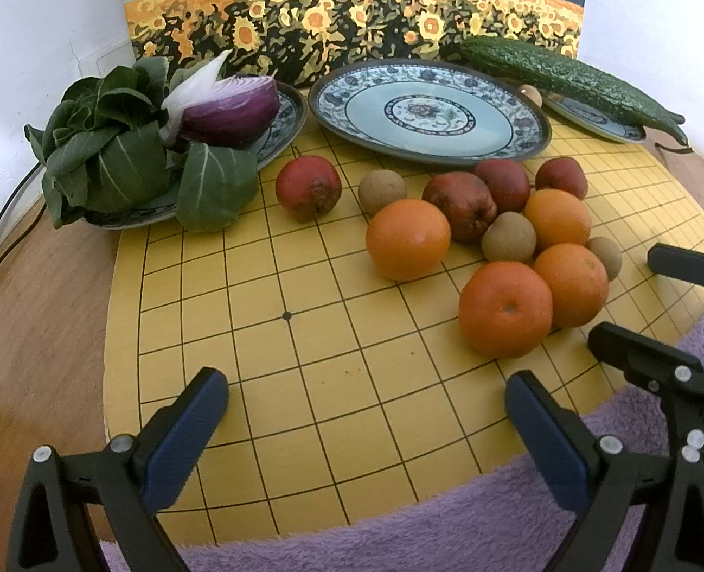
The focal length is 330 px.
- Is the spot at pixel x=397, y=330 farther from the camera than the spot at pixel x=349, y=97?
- No.
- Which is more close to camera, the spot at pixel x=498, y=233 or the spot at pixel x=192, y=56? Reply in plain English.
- Comparing the spot at pixel x=498, y=233 with the spot at pixel x=192, y=56, the nearer to the camera is the spot at pixel x=498, y=233.
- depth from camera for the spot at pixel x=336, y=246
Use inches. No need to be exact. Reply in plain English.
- From where the picture was taken, the spot at pixel x=336, y=246 is about 6 in away.
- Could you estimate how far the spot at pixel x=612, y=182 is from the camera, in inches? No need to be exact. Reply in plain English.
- The distance from the camera to the spot at pixel x=612, y=182 is 7 in.
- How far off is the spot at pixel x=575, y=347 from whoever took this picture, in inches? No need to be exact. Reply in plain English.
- In this image, the depth of the spot at pixel x=575, y=347 is roughly 5 in.
